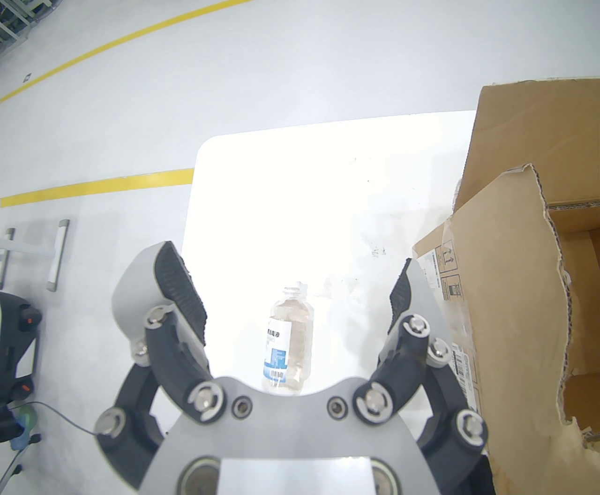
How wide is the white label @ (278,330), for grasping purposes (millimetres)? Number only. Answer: 39
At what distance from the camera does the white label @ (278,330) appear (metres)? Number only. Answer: 0.353
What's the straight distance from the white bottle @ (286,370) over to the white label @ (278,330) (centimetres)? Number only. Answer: 6.0
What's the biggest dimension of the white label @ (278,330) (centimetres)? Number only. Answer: 9.0
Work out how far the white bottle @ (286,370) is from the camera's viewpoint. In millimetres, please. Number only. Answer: 339
